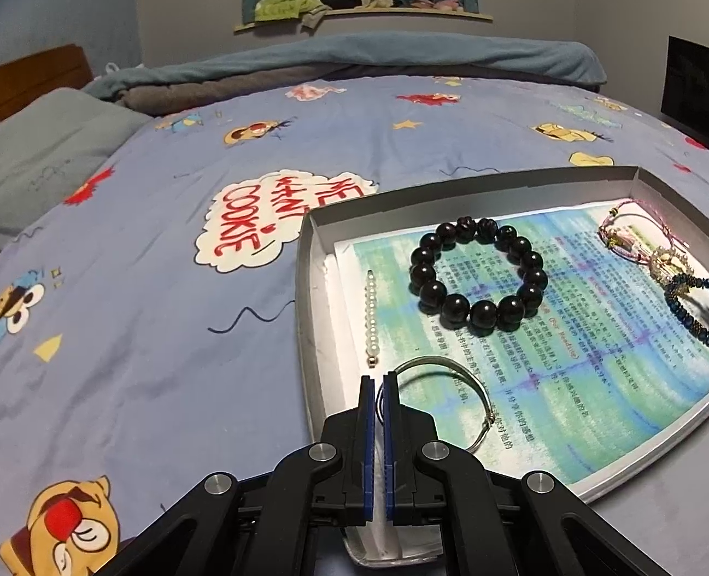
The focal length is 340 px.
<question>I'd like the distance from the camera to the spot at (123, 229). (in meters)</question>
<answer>0.284</answer>
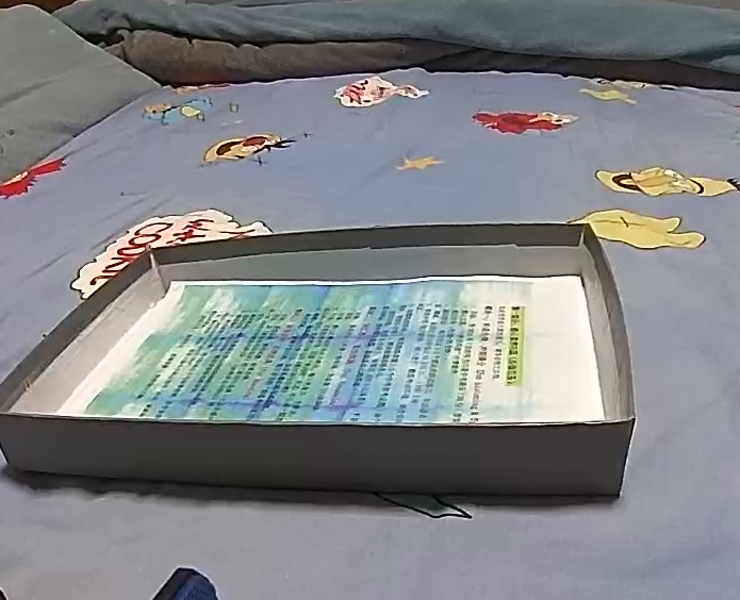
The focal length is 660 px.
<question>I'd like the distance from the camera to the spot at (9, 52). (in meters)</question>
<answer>1.050</answer>
